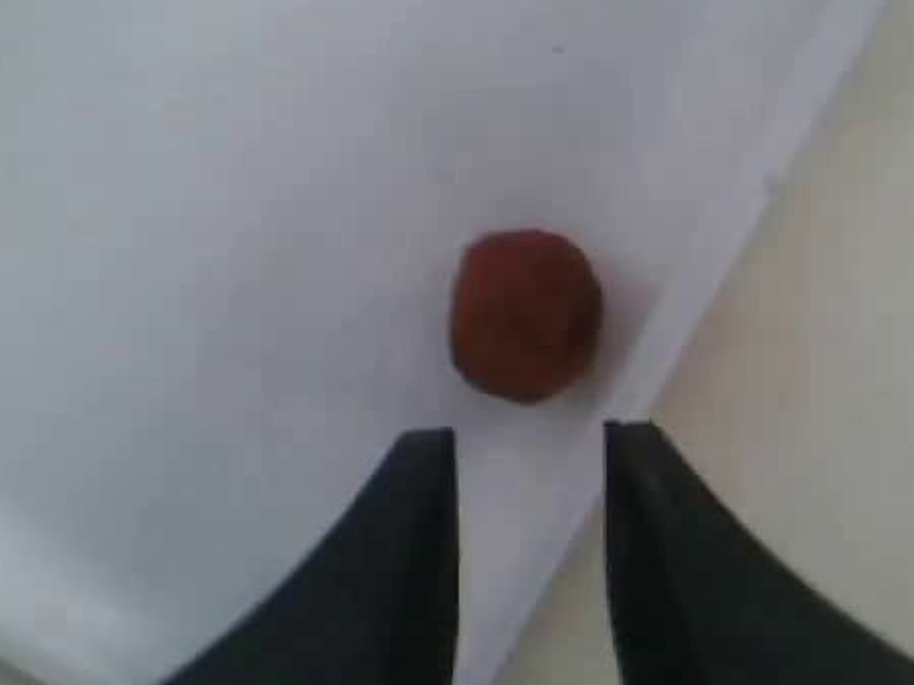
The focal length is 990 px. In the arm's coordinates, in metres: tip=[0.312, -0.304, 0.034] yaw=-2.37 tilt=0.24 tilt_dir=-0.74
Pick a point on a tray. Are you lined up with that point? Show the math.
Tray: at (114, 57)
Spot straight below the gripper: (530, 409)
Offset right in the picture ≈ -0.069 m
Offset up in the picture ≈ 0.055 m
Picture right, in the arm's axes = (cos(yaw), sin(yaw)) = (cos(-2.37), sin(-2.37)) = (-0.717, -0.697)
Picture up, in the arm's axes = (-sin(yaw), cos(yaw)) = (0.697, -0.717)
Move = offset right × picture right + offset up × picture up = -0.069 × (-0.717, -0.697) + 0.055 × (0.697, -0.717) = (0.088, 0.009) m
Goal = tip + move = (0.312, -0.304) + (0.088, 0.009) = (0.400, -0.295) m
Length of the move = √(0.088² + 0.009²) = 0.088 m
Lined up (within 0.02 m)? 0.088 ≥ 0.02, so no
